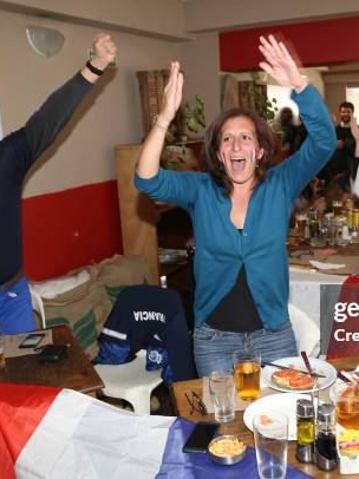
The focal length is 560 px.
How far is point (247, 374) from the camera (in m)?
1.747
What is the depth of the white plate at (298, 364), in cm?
188.2
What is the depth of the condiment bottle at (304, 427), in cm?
144.2
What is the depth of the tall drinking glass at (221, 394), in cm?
163.1
